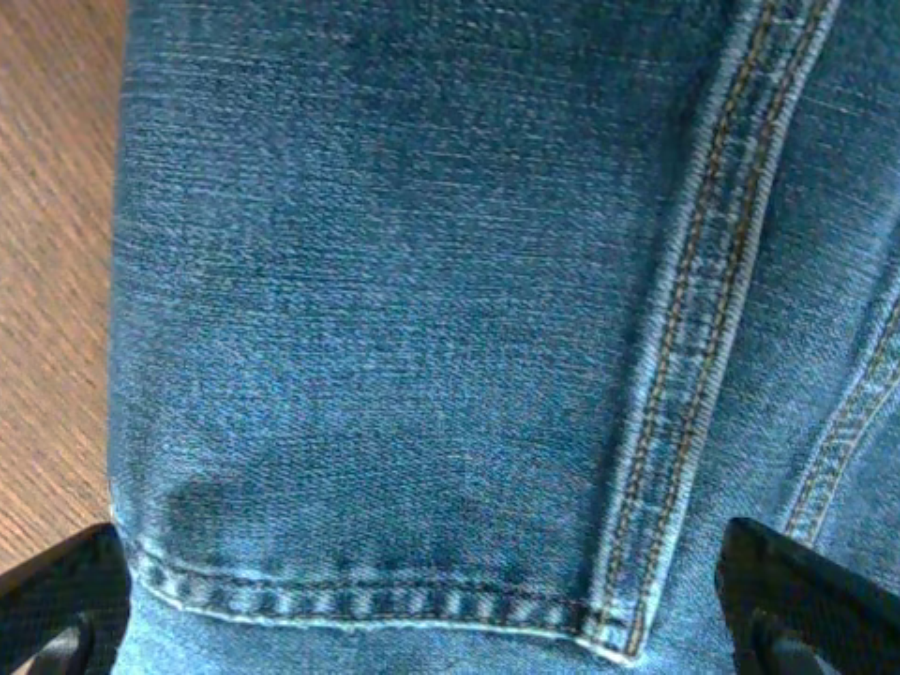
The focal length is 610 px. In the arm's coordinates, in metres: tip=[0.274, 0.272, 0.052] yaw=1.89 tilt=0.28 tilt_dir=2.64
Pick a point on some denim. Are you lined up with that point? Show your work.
Denim: at (426, 321)
Where the gripper would land: (401, 493)
Offset right in the image ~ 0.005 m
Offset up in the image ~ 0.033 m
Image right, in the arm's axes = (cos(yaw), sin(yaw)) = (cos(1.89), sin(1.89)) = (-0.314, 0.949)
Image up, in the arm's axes = (-sin(yaw), cos(yaw)) = (-0.949, -0.314)
Move = offset right * image right + offset up * image up = 0.005 * (-0.314, 0.949) + 0.033 * (-0.949, -0.314) = (-0.033, -0.006) m
New position = tip + move = (0.274, 0.272) + (-0.033, -0.006) = (0.241, 0.266) m
Length of the move = sqrt((-0.033)**2 + (-0.006)**2) = 0.034 m
Lined up (within 0.02 m)? 0.034 >= 0.02, so no
